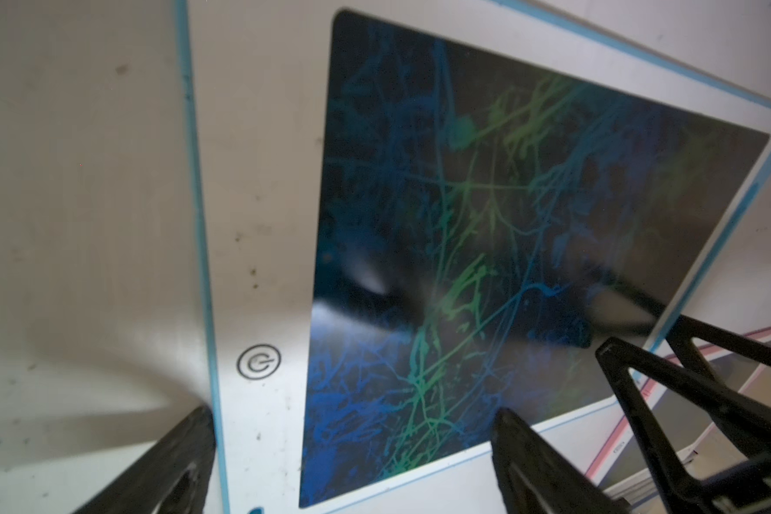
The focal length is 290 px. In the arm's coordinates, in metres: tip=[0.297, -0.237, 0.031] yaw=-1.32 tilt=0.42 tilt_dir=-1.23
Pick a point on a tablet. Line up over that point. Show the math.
Tablet: at (477, 188)
Spot straight below the gripper: (334, 384)
Offset right in the picture ≈ 0.050 m
Offset up in the picture ≈ 0.066 m
Picture right, in the arm's axes = (cos(yaw), sin(yaw)) = (cos(-1.32), sin(-1.32)) = (0.248, -0.969)
Picture up, in the arm's axes = (-sin(yaw), cos(yaw)) = (0.969, 0.248)
Move = offset right × picture right + offset up × picture up = 0.050 × (0.248, -0.969) + 0.066 × (0.969, 0.248) = (0.076, -0.032) m
Target = tip + move = (0.297, -0.237) + (0.076, -0.032) = (0.373, -0.269) m
Length of the move = √(0.076² + (-0.032)²) = 0.082 m
Lined up before moving (within 0.02 m)? 0.082 ≥ 0.02, so no
